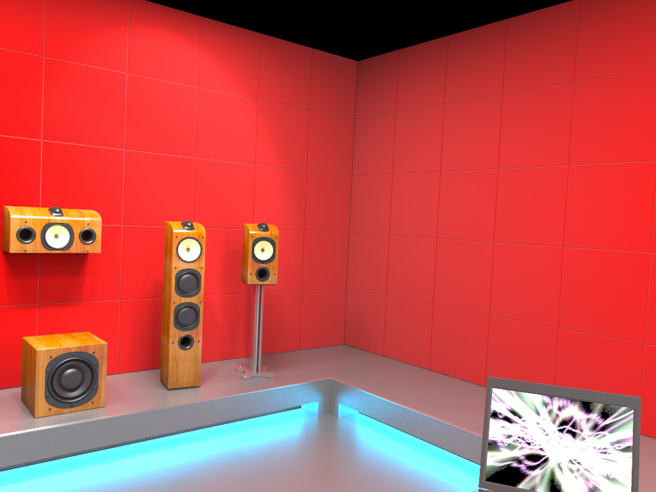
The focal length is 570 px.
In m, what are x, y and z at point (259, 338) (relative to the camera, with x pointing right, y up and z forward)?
(-0.47, -0.64, 3.90)

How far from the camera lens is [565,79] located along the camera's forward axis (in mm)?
3481

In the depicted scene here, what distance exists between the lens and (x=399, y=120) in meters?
4.57

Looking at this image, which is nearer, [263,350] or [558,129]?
[558,129]

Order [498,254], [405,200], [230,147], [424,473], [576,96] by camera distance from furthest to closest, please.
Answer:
[405,200], [230,147], [498,254], [576,96], [424,473]

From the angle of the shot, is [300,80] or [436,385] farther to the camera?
[300,80]

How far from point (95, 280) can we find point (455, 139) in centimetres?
267

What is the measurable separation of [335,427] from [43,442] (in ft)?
5.65

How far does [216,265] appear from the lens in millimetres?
4226

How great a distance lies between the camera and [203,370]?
13.1 ft

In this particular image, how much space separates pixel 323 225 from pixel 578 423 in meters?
3.63

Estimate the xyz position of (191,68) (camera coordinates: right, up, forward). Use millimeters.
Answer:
(-964, 1253, 4004)

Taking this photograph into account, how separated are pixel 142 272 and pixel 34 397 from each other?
114cm

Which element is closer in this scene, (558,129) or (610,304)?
(610,304)

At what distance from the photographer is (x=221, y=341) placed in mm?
4292

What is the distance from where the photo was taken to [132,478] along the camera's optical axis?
2.87 metres

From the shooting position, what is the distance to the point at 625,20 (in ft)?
10.5

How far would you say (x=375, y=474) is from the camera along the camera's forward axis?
9.97 ft

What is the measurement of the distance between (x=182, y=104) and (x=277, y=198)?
103 centimetres

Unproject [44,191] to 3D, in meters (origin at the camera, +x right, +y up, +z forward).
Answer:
(-1.73, 0.33, 3.46)

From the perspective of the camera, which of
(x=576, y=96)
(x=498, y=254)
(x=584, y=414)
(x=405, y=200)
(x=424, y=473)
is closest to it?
(x=584, y=414)

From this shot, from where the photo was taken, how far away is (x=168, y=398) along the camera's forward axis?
3367 millimetres

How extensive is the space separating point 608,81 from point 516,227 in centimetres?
102
